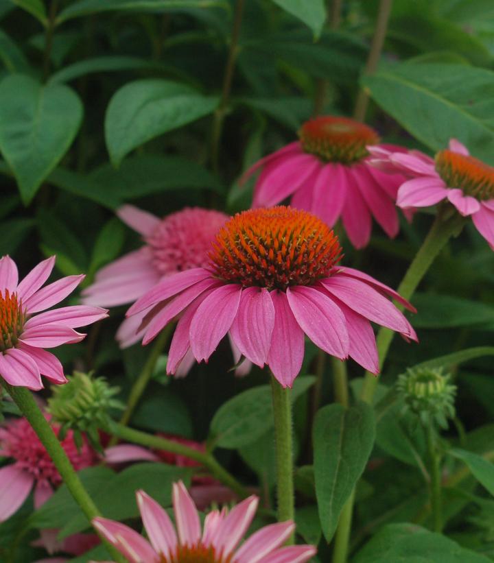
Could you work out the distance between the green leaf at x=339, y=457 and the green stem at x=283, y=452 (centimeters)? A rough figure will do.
Looks like 2cm.

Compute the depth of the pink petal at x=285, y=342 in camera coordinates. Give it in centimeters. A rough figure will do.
31cm or so.

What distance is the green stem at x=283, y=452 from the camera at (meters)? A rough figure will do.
0.33m or so.

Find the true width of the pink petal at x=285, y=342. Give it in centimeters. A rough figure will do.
Best guess: 1cm.

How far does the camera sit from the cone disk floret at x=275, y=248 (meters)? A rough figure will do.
I'd estimate 0.33m.

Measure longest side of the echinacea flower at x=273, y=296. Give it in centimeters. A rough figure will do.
Roughly 8cm at its longest.

